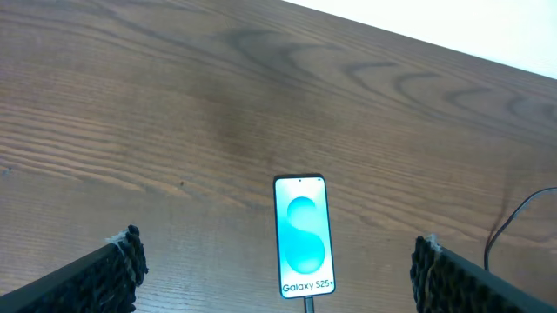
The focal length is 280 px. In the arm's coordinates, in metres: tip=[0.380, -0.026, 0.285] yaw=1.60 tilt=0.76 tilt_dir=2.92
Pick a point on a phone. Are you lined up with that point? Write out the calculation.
Phone: pixel (305, 247)
Where the gripper would land, going straight down: (228, 242)
Error right in the image ~ 0.101 m
Error up in the image ~ -0.006 m
Image right, in the arm's axes = (cos(yaw), sin(yaw)) = (cos(1.60), sin(1.60)) = (-0.029, 1.000)
Image up, in the arm's axes = (-sin(yaw), cos(yaw)) = (-1.000, -0.029)
Move = error right * image right + error up * image up = 0.101 * (-0.029, 1.000) + (-0.006) * (-1.000, -0.029) = (0.003, 0.101) m
Goal = tip + move = (0.380, -0.026) + (0.003, 0.101) = (0.383, 0.075) m
Distance to move = sqrt(0.003**2 + 0.101**2) = 0.101 m
Lined up (within 0.02 m)? 0.101 >= 0.02, so no
